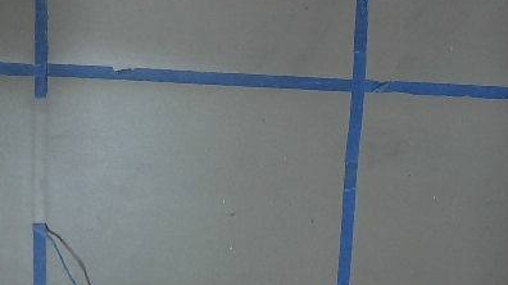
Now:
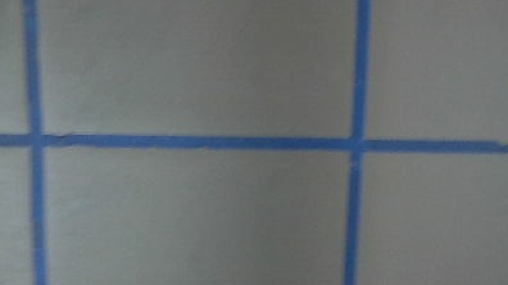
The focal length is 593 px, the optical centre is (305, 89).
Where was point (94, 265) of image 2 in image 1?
[397, 207]
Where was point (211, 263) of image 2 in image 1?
[506, 209]
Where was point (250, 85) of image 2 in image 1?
out of view
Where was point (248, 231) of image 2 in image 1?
out of view
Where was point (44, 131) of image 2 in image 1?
[366, 77]
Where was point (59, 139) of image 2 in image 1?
[379, 85]
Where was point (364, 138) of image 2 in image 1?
out of view
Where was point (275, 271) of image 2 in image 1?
out of view
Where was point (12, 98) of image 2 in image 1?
[340, 45]
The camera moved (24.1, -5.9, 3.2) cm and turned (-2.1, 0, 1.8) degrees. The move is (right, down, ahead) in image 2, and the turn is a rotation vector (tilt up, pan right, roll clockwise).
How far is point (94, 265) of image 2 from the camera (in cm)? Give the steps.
In image 1: (397, 207)
Lens distortion: small
Without the rotation = (397, 207) rotated by (2.1, 0, -1.8) degrees = (400, 182)
Disparity in x = 400 − 94 = 306 px
Pixels from centre = 400 − 305 = 95 px
Depth = (focal length × move right − pixels from centre × move ahead) / disparity = (593 × 24.1 − 95 × 3.2) / 306 = (14291.3 − 304) / 306 = 13987.3 / 306 = 45.7 cm
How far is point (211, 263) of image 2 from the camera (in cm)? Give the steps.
In image 1: (506, 209)
Lens distortion: small
Without the rotation = (506, 209) rotated by (2.1, 0, -1.8) degrees = (508, 180)
Disparity in x = 508 − 211 = 297 px
Pixels from centre = 508 − 305 = 203 px
Depth = (focal length × move right − pixels from centre × move ahead) / disparity = (593 × 24.1 − 203 × 3.2) / 297 = (14291.3 − 649.6) / 297 = 13641.7 / 297 = 45.9 cm
